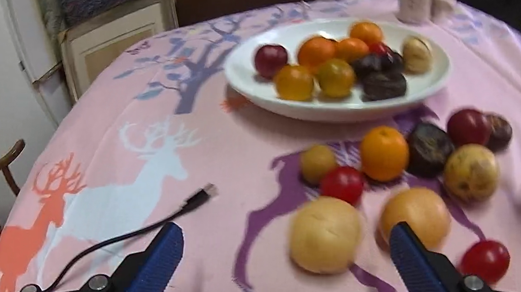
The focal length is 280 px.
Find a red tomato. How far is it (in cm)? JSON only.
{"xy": [343, 183], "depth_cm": 16.8}
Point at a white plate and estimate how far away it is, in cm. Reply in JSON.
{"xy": [238, 59], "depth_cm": 32.3}
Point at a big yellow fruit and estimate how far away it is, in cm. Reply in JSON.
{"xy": [420, 207], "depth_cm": 13.9}
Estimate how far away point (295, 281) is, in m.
0.15
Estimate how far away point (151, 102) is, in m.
0.33
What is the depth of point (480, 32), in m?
0.40
